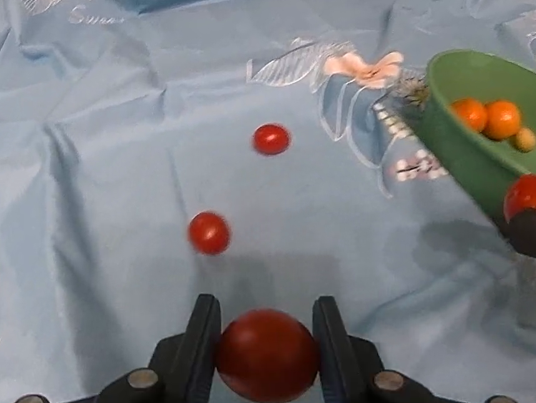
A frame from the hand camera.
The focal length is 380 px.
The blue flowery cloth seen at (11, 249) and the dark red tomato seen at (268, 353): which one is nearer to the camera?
The dark red tomato
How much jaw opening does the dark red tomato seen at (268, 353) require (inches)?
1.1 inches
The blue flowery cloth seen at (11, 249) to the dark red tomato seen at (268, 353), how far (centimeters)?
24.1 centimeters
